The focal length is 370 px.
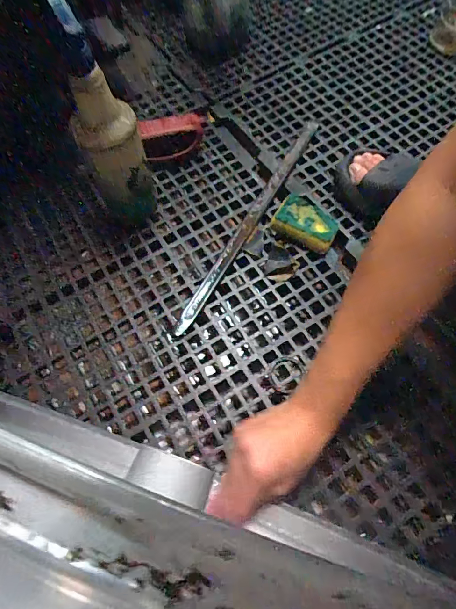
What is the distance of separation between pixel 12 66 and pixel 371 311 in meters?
0.449

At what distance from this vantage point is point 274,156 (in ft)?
2.146

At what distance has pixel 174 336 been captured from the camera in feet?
1.697

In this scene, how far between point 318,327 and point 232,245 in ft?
0.598

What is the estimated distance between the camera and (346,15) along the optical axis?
0.810 metres

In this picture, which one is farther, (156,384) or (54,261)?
(54,261)

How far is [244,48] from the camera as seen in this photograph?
77.0 cm

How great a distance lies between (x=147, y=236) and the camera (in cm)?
57.8

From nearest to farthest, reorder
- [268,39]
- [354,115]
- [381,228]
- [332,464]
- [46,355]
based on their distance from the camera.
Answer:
[381,228] → [332,464] → [46,355] → [354,115] → [268,39]

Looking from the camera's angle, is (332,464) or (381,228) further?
(332,464)

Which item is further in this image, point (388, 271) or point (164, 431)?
point (164, 431)

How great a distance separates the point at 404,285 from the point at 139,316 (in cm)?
35.3

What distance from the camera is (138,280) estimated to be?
21.88 inches

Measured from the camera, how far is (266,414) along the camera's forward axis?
388mm

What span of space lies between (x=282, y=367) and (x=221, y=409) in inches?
3.89

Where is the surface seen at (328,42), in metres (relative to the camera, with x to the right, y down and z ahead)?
(0.217, -0.567, 0.791)

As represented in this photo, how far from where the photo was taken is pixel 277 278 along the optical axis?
0.550 m

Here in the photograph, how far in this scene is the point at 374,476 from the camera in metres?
0.443

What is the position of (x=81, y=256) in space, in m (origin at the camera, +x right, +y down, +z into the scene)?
(-0.227, -0.074, 0.567)

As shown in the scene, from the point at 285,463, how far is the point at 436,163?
11.51 inches

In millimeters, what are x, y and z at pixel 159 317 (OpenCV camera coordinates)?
(-100, 19, 531)

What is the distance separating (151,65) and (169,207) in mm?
366

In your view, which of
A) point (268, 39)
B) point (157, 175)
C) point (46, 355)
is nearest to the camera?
point (46, 355)
